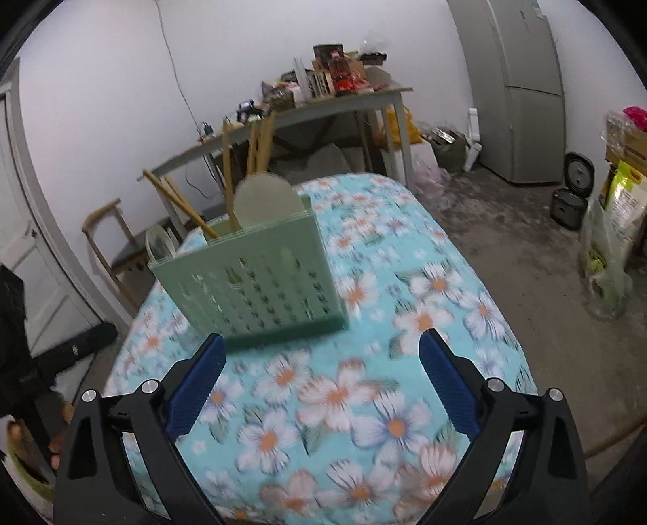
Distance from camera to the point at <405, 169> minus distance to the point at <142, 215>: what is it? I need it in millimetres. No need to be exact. -548 mm.
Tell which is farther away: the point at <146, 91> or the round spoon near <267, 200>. The point at <146, 91>.
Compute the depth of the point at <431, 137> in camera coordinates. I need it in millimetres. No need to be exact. 1563 mm.
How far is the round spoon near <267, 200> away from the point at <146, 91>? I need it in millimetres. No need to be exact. 2248 mm.
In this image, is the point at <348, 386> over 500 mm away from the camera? No.
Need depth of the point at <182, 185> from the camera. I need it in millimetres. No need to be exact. 1778 mm.
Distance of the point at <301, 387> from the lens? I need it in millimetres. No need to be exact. 226 mm.
